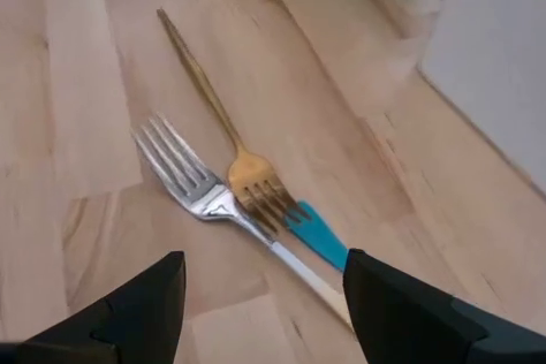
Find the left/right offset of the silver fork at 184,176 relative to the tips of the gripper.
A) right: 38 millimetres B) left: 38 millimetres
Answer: B
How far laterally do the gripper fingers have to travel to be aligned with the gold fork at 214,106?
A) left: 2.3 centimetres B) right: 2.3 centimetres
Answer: A
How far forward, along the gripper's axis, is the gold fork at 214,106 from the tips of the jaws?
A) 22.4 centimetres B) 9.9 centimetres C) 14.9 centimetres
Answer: C
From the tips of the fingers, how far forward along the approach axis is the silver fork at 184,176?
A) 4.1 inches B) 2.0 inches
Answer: A
